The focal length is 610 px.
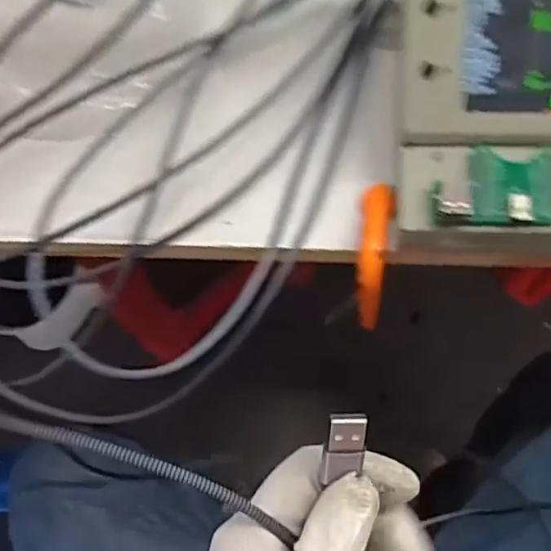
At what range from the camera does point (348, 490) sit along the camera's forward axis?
0.194 meters

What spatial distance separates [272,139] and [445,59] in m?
0.099

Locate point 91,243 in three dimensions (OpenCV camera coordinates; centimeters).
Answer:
(-8.8, -1.4, 31.1)

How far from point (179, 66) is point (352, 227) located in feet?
0.414

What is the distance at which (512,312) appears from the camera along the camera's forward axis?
3.495 ft

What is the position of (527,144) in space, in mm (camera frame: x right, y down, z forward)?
(122, -63, 287)

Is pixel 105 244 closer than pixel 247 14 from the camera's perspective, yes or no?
Yes

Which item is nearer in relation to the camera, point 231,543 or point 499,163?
point 231,543

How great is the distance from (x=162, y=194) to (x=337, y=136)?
97mm

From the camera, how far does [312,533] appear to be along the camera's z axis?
0.644ft

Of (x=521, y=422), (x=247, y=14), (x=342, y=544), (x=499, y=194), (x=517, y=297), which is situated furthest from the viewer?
(x=517, y=297)

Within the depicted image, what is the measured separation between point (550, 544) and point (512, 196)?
0.271m

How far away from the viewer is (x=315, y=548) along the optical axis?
0.192 metres

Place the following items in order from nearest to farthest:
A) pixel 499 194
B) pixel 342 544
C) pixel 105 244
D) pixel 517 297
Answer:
pixel 342 544
pixel 499 194
pixel 105 244
pixel 517 297

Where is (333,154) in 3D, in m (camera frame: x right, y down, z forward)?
(0.033, -0.063, 0.330)

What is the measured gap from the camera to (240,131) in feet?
1.109

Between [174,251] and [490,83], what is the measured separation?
177 mm

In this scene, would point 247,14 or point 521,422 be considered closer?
point 247,14

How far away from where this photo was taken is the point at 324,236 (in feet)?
1.032

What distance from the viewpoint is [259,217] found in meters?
0.324

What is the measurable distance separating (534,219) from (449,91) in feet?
0.237

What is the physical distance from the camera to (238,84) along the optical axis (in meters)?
0.353

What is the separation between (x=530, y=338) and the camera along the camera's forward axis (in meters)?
1.045
